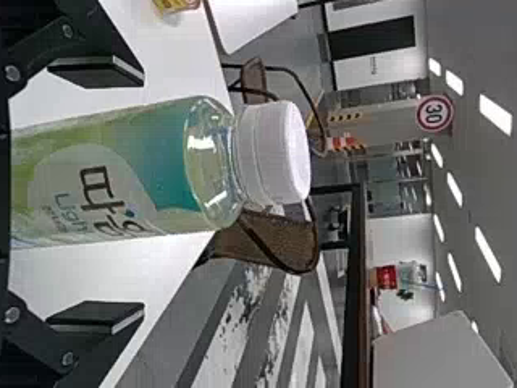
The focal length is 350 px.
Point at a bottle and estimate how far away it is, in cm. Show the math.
Position in the image: (142, 172)
Edges: (151, 105), (164, 233)
Size in the image = sqrt((164 - 151)^2 + (233 - 105)^2) = 129 px
Actual size: about 5.0 cm
Depth = focal length * actual size / size in the image = 350 * 5.0 / 129 = 13.6 cm
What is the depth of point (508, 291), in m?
4.984
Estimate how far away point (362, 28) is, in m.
8.069
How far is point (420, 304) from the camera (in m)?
8.526
